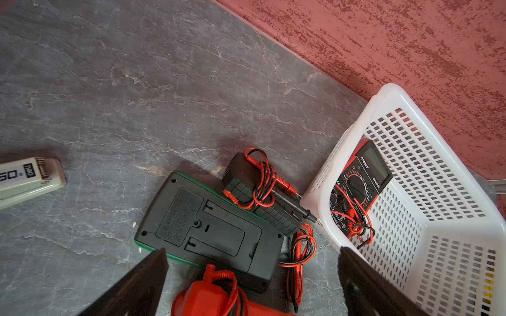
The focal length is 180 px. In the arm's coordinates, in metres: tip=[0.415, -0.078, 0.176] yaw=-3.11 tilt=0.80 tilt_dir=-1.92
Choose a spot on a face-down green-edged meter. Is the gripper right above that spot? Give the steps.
Face-down green-edged meter: pixel (211, 227)
Going straight down, the gripper lands at: (212, 230)
Offset right in the image ≈ -0.001 m
Offset up in the image ≈ 0.003 m
Image right, in the arm's axes = (cos(yaw), sin(yaw)) = (cos(-3.11), sin(-3.11)) = (-1.000, -0.032)
Image up, in the arm's axes = (-sin(yaw), cos(yaw)) = (0.032, -1.000)
Move = offset right · image right + offset up · image up = -0.001 · (-1.000, -0.032) + 0.003 · (0.032, -1.000) = (0.001, -0.003) m
Target = tip + move = (0.415, -0.078) + (0.001, -0.003) = (0.416, -0.081) m
Distance to move = √(0.001² + (-0.003)²) = 0.003 m
Lined up (within 0.02 m)? 0.003 < 0.02, so yes
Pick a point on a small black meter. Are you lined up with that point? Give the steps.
Small black meter: pixel (236, 170)
Going straight down, the gripper lands at: (212, 230)
Offset right in the image ≈ 0.021 m
Offset up in the image ≈ 0.064 m
Image right, in the arm's axes = (cos(yaw), sin(yaw)) = (cos(-3.11), sin(-3.11)) = (-1.000, -0.032)
Image up, in the arm's axes = (-sin(yaw), cos(yaw)) = (0.032, -1.000)
Move = offset right · image right + offset up · image up = 0.021 · (-1.000, -0.032) + 0.064 · (0.032, -1.000) = (-0.019, -0.065) m
Target = tip + move = (0.415, -0.078) + (-0.019, -0.065) = (0.396, -0.143) m
Distance to move = √((-0.019)² + (-0.065)²) = 0.068 m
Lined up (within 0.02 m)? 0.068 ≥ 0.02, so no
